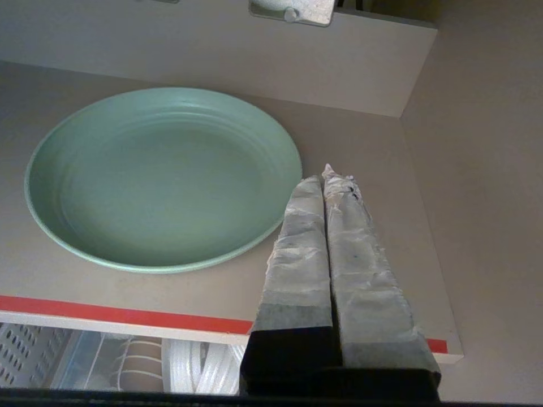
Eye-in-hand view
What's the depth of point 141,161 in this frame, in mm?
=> About 319 millimeters.
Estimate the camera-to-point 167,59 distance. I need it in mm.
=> About 394 millimeters.
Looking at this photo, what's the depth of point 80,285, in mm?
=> About 243 millimeters.
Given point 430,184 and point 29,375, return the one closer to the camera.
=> Point 430,184.
